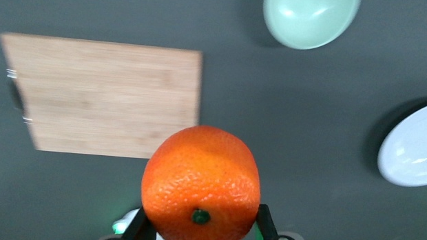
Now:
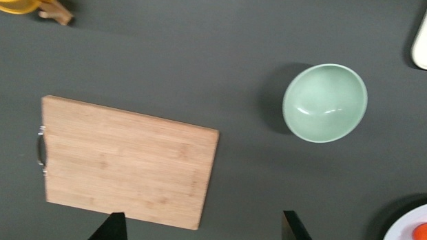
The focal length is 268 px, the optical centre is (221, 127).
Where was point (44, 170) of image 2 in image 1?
[27, 118]
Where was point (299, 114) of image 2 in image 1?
[286, 19]
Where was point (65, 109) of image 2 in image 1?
[31, 46]
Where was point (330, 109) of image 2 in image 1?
[321, 8]
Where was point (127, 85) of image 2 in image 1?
[92, 10]
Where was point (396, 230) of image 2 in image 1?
[395, 137]
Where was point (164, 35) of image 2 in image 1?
out of view
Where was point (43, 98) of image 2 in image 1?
[4, 37]
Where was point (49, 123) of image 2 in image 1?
[17, 64]
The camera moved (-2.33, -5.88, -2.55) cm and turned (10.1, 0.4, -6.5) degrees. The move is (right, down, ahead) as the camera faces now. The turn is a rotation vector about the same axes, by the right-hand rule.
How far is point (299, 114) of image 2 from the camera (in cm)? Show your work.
Match in image 1: (286, 19)
Lens distortion: small
Without the rotation = (286, 19) rotated by (-10.1, -0.4, 6.5) degrees = (289, 78)
Disparity in y = 78 - 114 = -36 px
Pixels from centre = 78 - 127 = -49 px
Depth = (focal length * move down - pixels from centre * move ahead) / disparity = (268 * (-5.88) - (-49) * (-2.55)) / (-36) = (-1575.84 - 124.95) / (-36) = -1700.79 / (-36) = 47.2 cm
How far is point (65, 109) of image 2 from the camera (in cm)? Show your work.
Match in image 1: (31, 46)
Lens distortion: small
Without the rotation = (31, 46) rotated by (-10.1, -0.4, 6.5) degrees = (44, 75)
Disparity in y = 75 - 109 = -34 px
Pixels from centre = 75 - 127 = -52 px
Depth = (focal length * move down - pixels from centre * move ahead) / disparity = (268 * (-5.88) - (-52) * (-2.55)) / (-34) = (-1575.84 - 132.6) / (-34) = -1708.44 / (-34) = 50.2 cm
